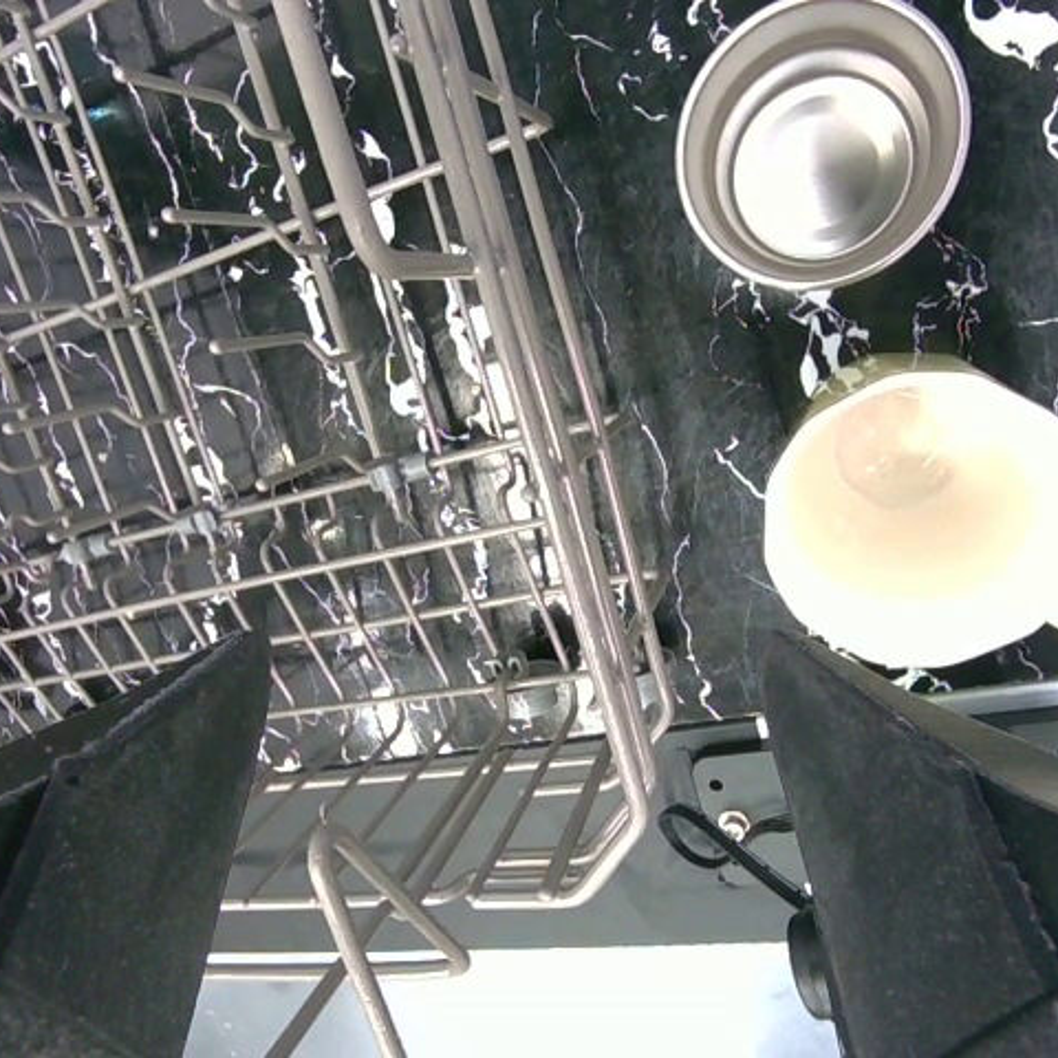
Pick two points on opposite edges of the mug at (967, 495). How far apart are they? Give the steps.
Actual size ≈ 8.0 cm
Endpoints: (967, 364), (967, 657)
Apparent size = 657 - 364 = 293 px
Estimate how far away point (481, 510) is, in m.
0.400
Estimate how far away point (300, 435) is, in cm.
41.9
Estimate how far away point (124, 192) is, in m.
0.411
